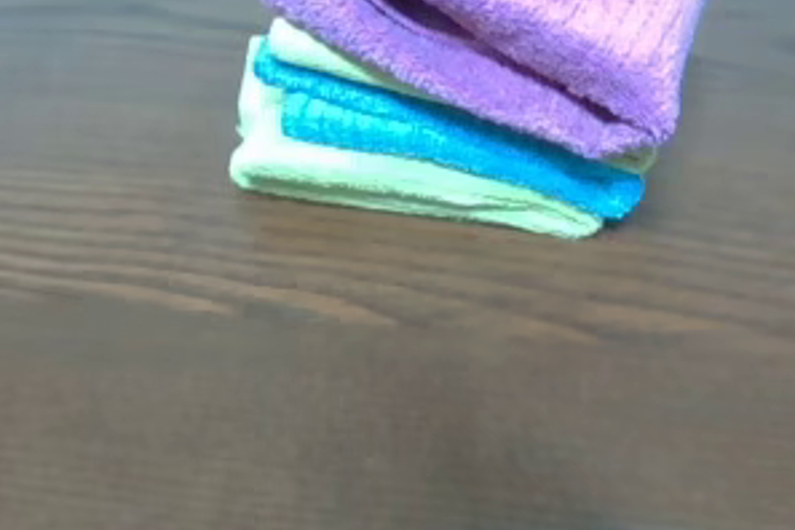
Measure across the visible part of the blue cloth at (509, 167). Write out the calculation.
True span ≈ 14.3 cm
Edges: (285, 94), (631, 208)
Span in the image = √((631 − 285)² + (208 − 94)²) = 364 px
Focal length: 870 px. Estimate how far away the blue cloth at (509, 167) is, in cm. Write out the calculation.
Depth = focal length × true span / span in the image = 870 × 14.3 / 364 = 34.2 cm
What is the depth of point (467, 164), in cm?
33.9
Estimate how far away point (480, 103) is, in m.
0.310
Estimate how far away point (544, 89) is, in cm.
30.7
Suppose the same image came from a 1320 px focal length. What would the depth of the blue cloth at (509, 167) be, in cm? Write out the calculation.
Depth = focal length × true span / span in the image = 1320 × 14.3 / 364 = 51.9 cm
